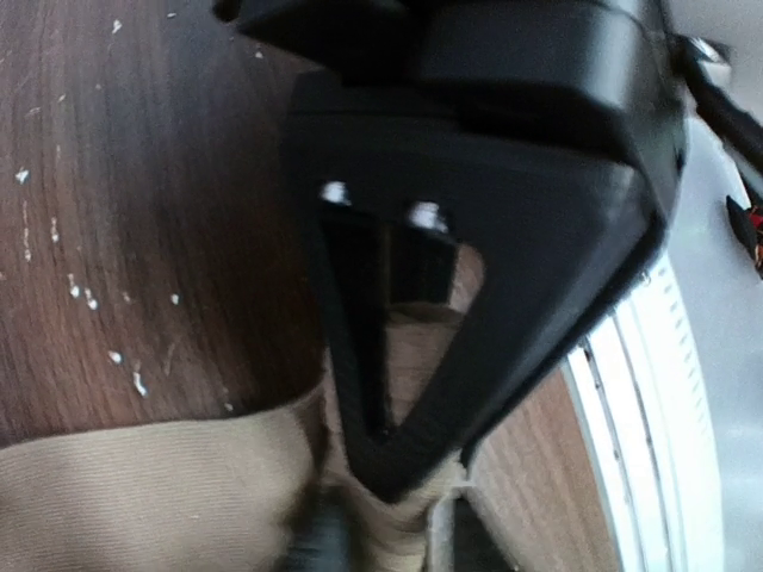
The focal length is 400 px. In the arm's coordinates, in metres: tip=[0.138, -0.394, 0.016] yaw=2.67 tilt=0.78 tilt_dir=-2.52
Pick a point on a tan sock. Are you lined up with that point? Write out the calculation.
Tan sock: at (156, 478)
Spot straight below the gripper: (377, 495)
Error right in the image ~ -0.060 m
Error up in the image ~ 0.005 m
Image right, in the arm's axes = (cos(yaw), sin(yaw)) = (cos(2.67), sin(2.67)) = (-0.891, 0.454)
Image up, in the arm's axes = (-sin(yaw), cos(yaw)) = (-0.454, -0.891)
Move = error right * image right + error up * image up = -0.060 * (-0.891, 0.454) + 0.005 * (-0.454, -0.891) = (0.051, -0.032) m
New position = tip + move = (0.138, -0.394) + (0.051, -0.032) = (0.189, -0.426) m
Length of the move = sqrt(0.051**2 + (-0.032)**2) = 0.060 m
Lined up (within 0.02 m)? 0.060 >= 0.02, so no
